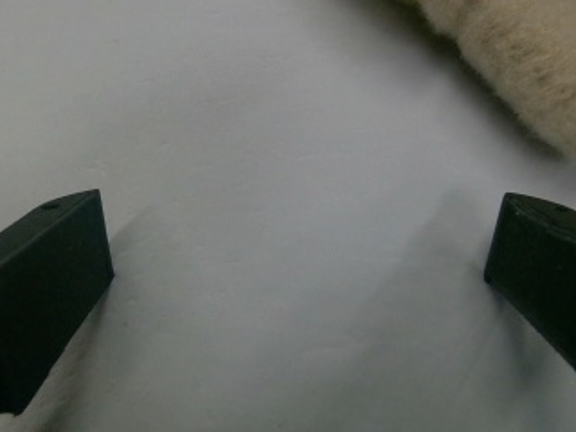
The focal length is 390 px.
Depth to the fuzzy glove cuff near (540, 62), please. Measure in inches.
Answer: 4.1 in
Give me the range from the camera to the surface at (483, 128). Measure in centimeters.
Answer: 12.0 cm
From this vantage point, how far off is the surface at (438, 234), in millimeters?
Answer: 105 mm
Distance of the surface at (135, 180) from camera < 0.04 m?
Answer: no
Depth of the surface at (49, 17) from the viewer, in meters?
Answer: 0.128 m
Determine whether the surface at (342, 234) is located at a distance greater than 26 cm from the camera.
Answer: no
